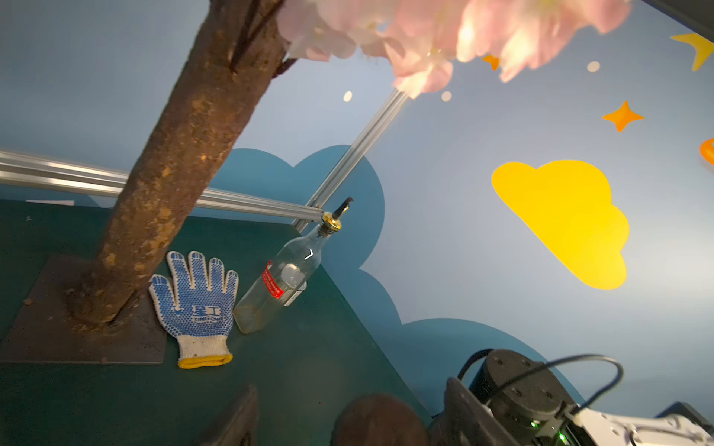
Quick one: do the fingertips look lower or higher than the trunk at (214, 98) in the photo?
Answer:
lower
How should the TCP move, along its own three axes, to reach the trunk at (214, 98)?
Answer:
10.3 cm left; 9.4 cm up; 15.1 cm forward
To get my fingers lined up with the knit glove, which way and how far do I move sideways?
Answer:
25.9 cm left
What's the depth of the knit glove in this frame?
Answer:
41.1 cm
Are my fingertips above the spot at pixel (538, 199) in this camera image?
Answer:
no
